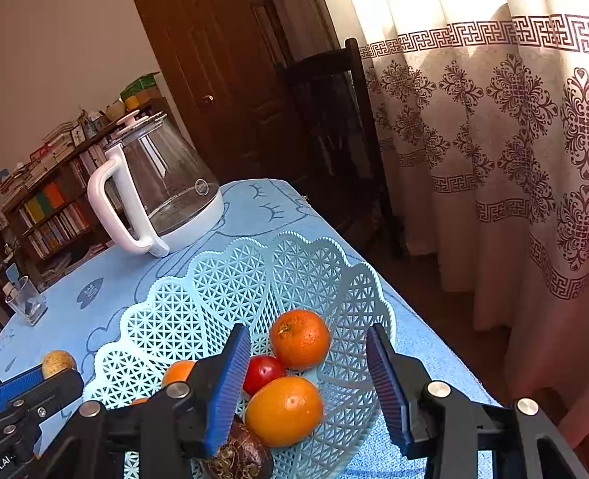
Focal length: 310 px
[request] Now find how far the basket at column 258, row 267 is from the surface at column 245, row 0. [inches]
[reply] 78.9 in
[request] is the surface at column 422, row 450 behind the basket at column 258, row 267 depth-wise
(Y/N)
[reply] N
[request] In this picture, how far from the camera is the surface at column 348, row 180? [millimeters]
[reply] 1261 mm
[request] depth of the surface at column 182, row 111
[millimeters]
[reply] 1783 mm
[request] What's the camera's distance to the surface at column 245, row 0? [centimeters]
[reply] 150.0 cm
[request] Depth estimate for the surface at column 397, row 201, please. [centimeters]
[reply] 118.3 cm
